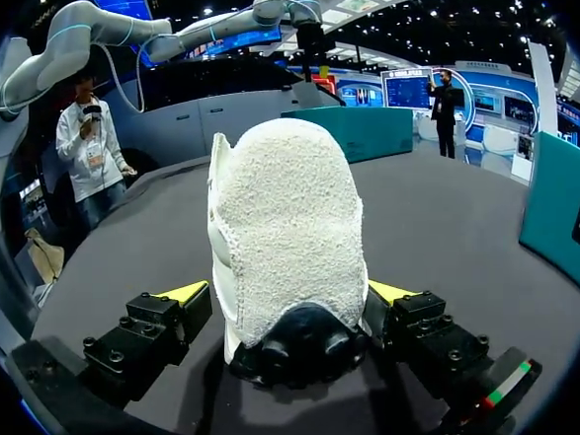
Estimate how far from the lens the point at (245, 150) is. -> Roughly 5.7 cm
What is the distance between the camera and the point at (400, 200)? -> Roughly 28.4 cm
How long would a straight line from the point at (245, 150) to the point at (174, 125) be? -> Roughly 264.1 cm
